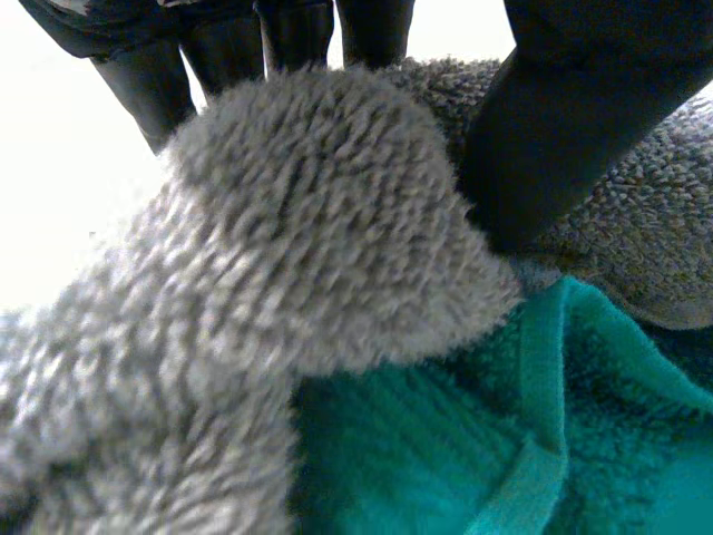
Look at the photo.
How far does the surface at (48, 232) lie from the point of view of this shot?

around 64.4 cm

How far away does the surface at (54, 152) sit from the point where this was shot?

around 67.5 cm

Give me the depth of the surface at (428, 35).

around 77.1 cm

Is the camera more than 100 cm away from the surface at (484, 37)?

no

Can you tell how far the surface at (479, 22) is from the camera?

around 78.3 cm

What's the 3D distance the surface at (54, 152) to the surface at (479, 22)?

around 74.9 cm

